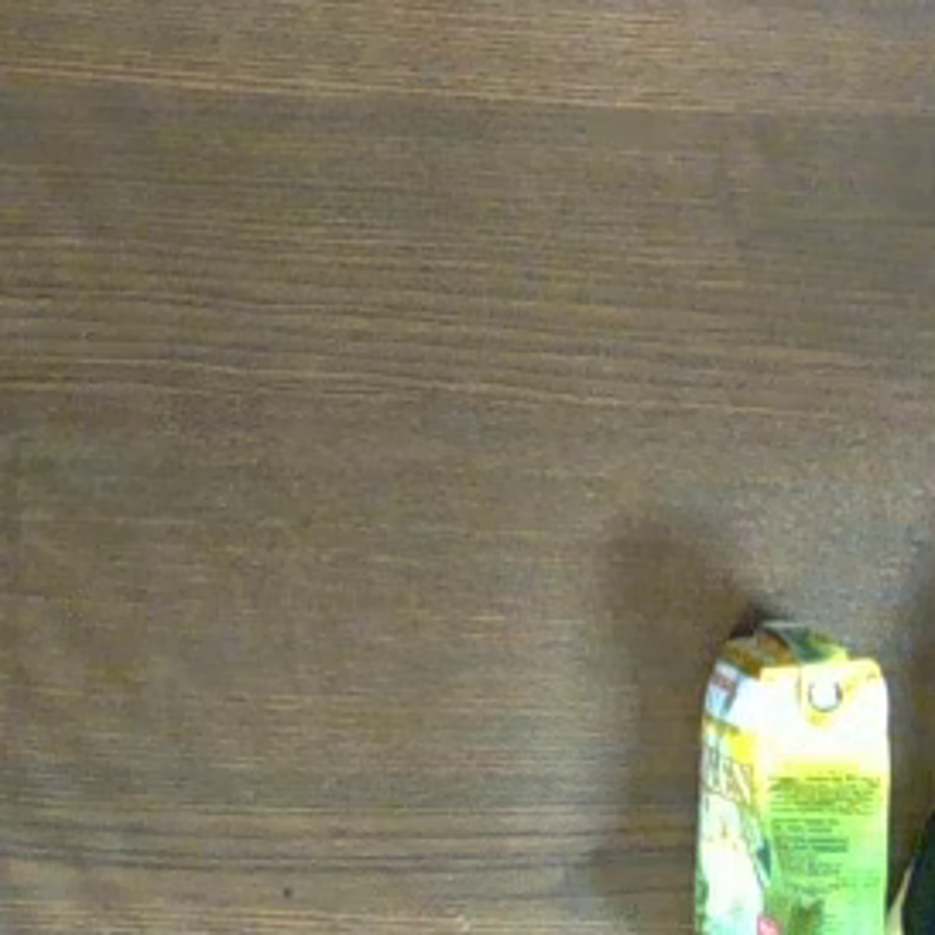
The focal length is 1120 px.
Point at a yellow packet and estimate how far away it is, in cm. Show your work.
Pixel: (796, 741)
Endpoints: (700, 861), (885, 861)
Size in pixels = 885 - 700 = 185 px
Actual size ≈ 5.9 cm
Depth = focal length × actual size / size in pixels = 1120 × 5.9 / 185 = 35.7 cm
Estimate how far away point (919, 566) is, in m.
0.387
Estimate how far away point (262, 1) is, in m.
0.392
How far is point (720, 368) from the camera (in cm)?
38.9
